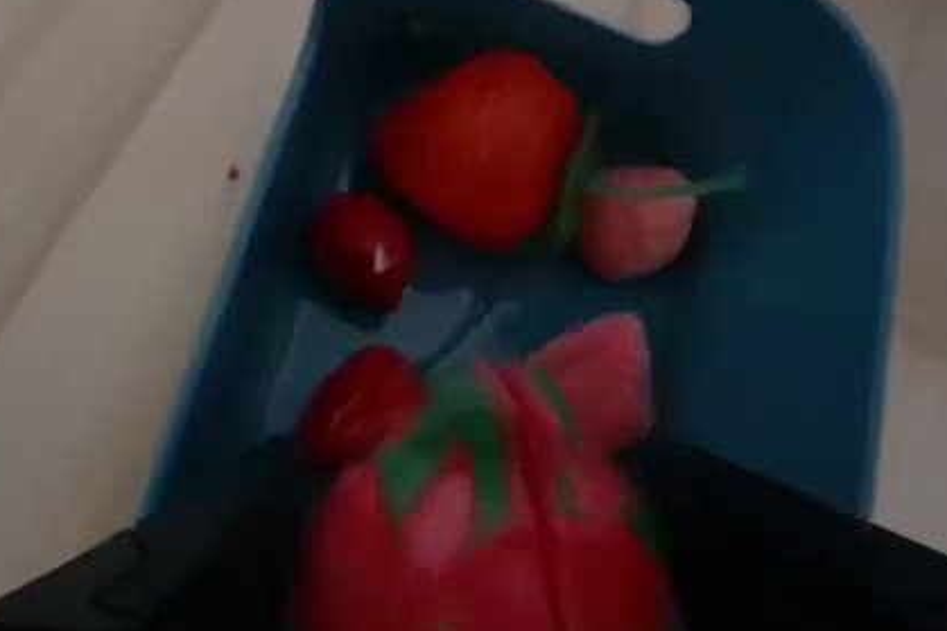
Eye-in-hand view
(1) Any idea how wide the strawberry is (cm)? Reply in plain English.
Solution: About 3.5 cm, judging by the image.
(2) Say how far the red-pink fruit at (473, 534) is from the strawberry at (475, 148). I need it in cm. Reply in plain English.
Solution: Close to 7.9 cm.
